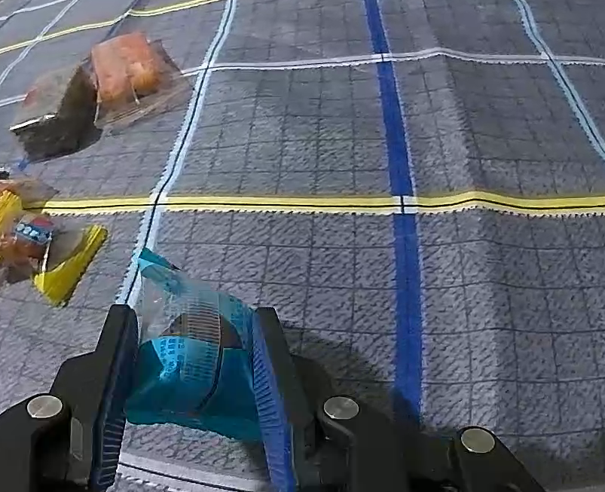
At which pixel can you see a checked tablecloth, and how far away, in millimeters?
<490, 141>, 196 mm
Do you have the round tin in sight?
no
